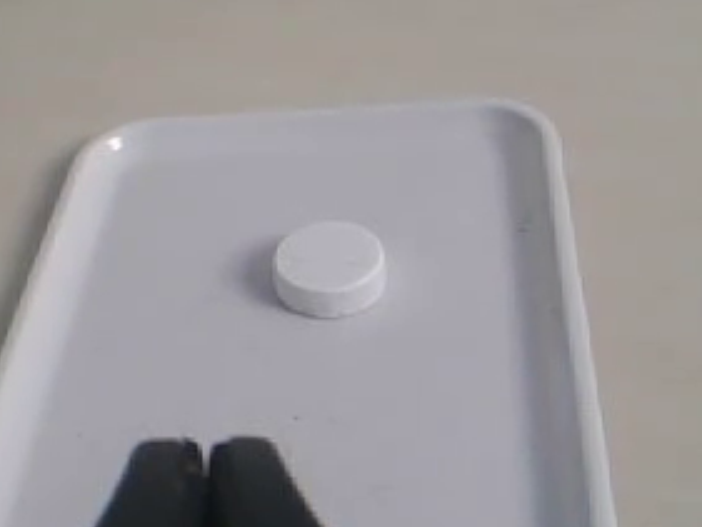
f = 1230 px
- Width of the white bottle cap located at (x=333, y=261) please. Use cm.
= 3.9
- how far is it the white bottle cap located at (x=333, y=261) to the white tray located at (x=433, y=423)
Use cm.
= 7.3
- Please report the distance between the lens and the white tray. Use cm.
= 38.8
